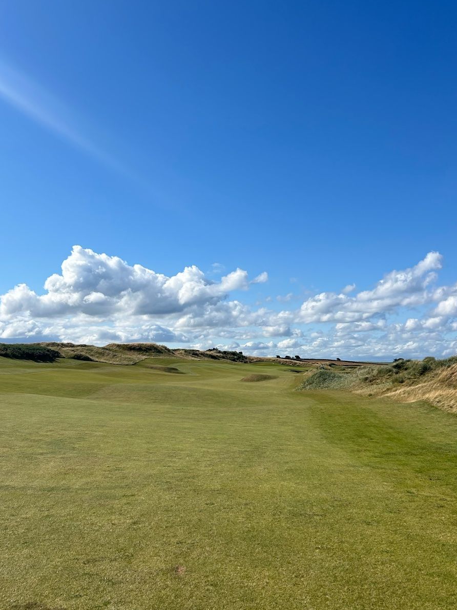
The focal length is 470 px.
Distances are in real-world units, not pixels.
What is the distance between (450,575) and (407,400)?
26.8 m

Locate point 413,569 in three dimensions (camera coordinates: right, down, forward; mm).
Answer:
(2451, 3536, 6419)

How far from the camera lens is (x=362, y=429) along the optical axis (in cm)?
2062

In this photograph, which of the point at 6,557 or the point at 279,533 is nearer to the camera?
the point at 6,557

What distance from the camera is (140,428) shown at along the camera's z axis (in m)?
17.7

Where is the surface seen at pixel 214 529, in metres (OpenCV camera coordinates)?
(-0.23, 3.60, 7.56)

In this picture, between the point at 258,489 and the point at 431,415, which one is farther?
the point at 431,415

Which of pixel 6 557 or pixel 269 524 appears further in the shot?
pixel 269 524

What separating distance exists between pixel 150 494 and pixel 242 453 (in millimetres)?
4874

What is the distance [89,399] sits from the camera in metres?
29.5

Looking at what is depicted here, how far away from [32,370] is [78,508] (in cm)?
5426

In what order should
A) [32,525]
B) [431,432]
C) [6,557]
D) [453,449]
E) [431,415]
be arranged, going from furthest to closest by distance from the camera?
[431,415]
[431,432]
[453,449]
[32,525]
[6,557]

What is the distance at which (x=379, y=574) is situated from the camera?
20.4ft

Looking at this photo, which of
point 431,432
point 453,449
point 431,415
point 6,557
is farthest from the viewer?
point 431,415

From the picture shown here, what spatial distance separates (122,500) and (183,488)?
4.54 feet

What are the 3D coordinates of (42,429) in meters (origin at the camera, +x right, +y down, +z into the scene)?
(-6.55, 4.42, 16.26)

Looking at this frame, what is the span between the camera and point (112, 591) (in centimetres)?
556

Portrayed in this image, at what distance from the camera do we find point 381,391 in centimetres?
3820

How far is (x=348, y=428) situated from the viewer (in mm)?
20607

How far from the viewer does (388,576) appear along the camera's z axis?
6198mm

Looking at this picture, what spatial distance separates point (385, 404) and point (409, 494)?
21.9 m

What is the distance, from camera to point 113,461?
12.0m

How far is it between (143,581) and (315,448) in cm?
1033
